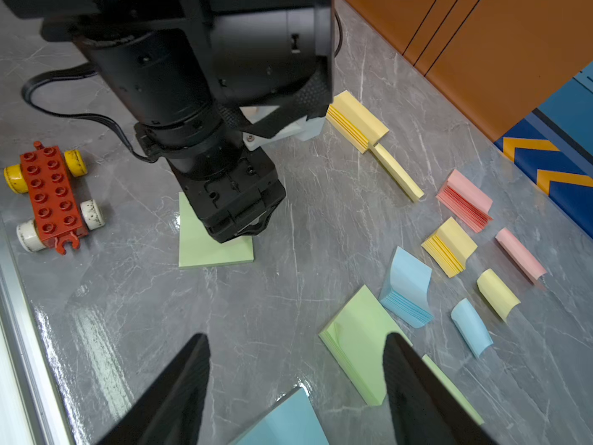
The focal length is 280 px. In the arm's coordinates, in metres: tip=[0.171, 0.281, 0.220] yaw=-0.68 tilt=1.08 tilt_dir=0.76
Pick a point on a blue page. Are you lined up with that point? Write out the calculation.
Blue page: at (290, 425)
Spot straight below the gripper: (242, 378)
Error right in the image ~ 0.044 m
Error up in the image ~ -0.032 m
Image right, in the arm's axes = (cos(yaw), sin(yaw)) = (cos(-0.68), sin(-0.68)) = (0.778, -0.629)
Image up, in the arm's axes = (-sin(yaw), cos(yaw)) = (0.629, 0.778)
Move = error right * image right + error up * image up = 0.044 * (0.778, -0.629) + (-0.032) * (0.629, 0.778) = (0.014, -0.053) m
Goal = tip + move = (0.171, 0.281) + (0.014, -0.053) = (0.185, 0.228) m
Length of the move = sqrt(0.014**2 + (-0.053)**2) = 0.055 m
Lined up (within 0.02 m)? 0.055 >= 0.02, so no
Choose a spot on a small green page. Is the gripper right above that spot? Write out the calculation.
Small green page: at (203, 251)
Spot straight below the gripper: (242, 378)
Error right in the image ~ -0.056 m
Error up in the image ~ 0.108 m
Image right, in the arm's axes = (cos(yaw), sin(yaw)) = (cos(-0.68), sin(-0.68)) = (0.778, -0.629)
Image up, in the arm's axes = (-sin(yaw), cos(yaw)) = (0.629, 0.778)
Move = error right * image right + error up * image up = -0.056 * (0.778, -0.629) + 0.108 * (0.629, 0.778) = (0.024, 0.119) m
Goal = tip + move = (0.171, 0.281) + (0.024, 0.119) = (0.195, 0.400) m
Length of the move = sqrt(0.024**2 + 0.119**2) = 0.121 m
Lined up (within 0.02 m)? 0.121 >= 0.02, so no
